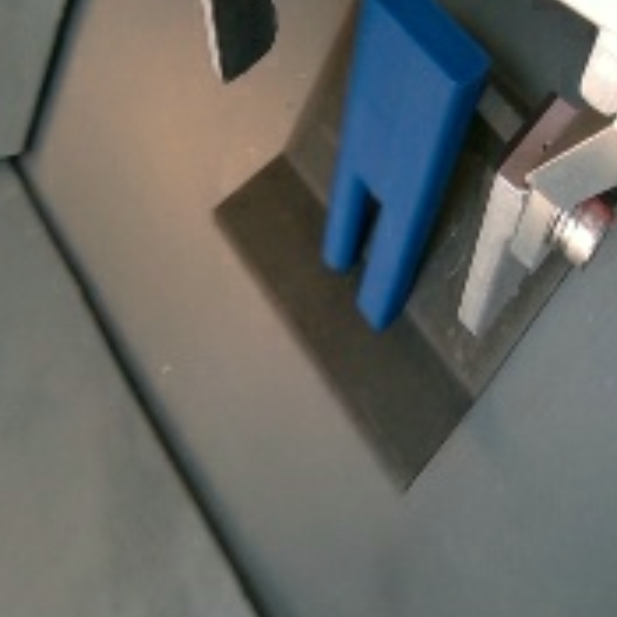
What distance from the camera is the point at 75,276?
1.188 feet

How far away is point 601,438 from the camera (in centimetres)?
19.9

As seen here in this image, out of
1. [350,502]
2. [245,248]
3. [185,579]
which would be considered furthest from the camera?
[185,579]

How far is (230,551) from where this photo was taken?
12.24 inches

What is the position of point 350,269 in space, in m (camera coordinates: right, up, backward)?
(0.018, 0.013, -0.234)

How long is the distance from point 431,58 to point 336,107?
0.325 feet

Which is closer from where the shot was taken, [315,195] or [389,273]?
[389,273]

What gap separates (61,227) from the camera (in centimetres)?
36.7

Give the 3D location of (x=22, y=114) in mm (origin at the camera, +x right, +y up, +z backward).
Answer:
(-189, 97, -362)

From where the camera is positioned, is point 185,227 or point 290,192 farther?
point 185,227

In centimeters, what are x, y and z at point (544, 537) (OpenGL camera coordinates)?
(9.2, -6.7, -21.5)

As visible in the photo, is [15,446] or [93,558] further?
[15,446]

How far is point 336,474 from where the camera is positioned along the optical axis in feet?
0.872

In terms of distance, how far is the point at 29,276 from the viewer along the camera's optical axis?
35.6 cm

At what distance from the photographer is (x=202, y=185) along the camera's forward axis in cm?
29.3

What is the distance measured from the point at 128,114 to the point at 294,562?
209 mm

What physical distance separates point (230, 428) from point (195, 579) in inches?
2.42

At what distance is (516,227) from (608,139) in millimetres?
22

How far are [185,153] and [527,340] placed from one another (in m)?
0.189

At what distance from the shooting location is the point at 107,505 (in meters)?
0.309

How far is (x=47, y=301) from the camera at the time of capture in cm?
35.0

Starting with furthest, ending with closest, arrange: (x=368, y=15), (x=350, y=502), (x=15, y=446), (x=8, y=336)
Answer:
(x=8, y=336), (x=15, y=446), (x=350, y=502), (x=368, y=15)

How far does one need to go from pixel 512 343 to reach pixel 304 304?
0.270ft
